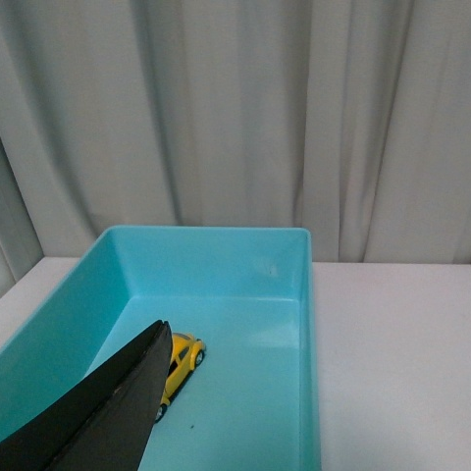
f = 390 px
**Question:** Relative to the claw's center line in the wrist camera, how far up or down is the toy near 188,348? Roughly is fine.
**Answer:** 21 cm down.

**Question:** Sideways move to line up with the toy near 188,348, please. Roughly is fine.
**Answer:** 10 cm to the left.

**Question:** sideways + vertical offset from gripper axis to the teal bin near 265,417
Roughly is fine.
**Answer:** 3 cm to the left / 25 cm down.

